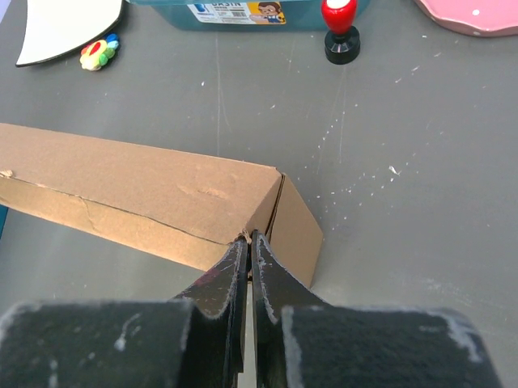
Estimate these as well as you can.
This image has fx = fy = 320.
Should the pink dotted plate @ (479, 18) go down or up in the frame in order to reach the box @ (175, 205)?

Down

Imagine someone sliding the pink dotted plate @ (479, 18) over to the box @ (175, 205). Right or left, in the image?

Left

Would getting the pink dotted plate @ (479, 18) to the box @ (175, 205) involve moving it closer to the camera or farther from the camera?

Closer

